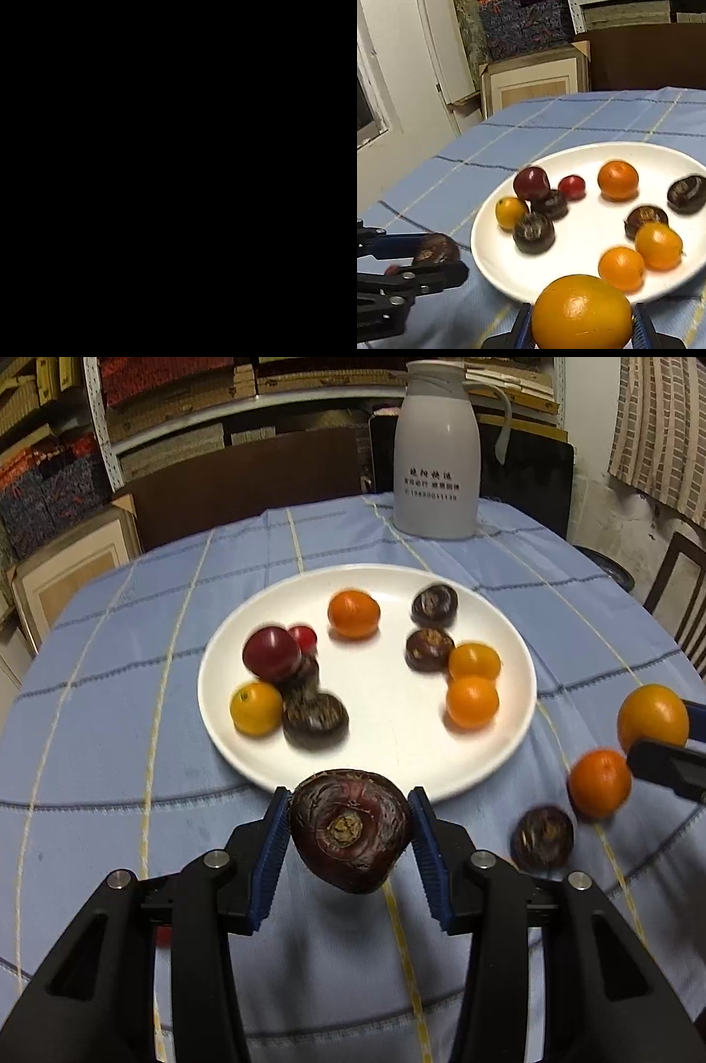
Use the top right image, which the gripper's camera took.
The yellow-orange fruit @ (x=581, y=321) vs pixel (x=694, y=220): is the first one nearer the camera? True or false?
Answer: True.
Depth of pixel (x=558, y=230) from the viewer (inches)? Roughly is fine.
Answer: About 13 in.
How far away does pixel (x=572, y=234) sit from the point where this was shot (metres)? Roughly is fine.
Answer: About 0.30 m.
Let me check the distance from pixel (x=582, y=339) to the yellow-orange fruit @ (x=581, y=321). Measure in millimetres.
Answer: About 6 mm.
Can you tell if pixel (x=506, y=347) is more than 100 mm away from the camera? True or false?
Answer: False.
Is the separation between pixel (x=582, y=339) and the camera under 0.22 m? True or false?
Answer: True.
